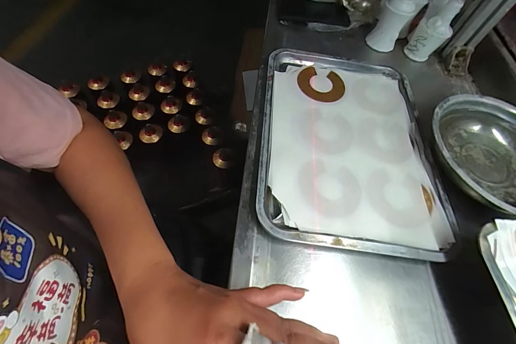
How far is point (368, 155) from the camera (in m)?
0.40
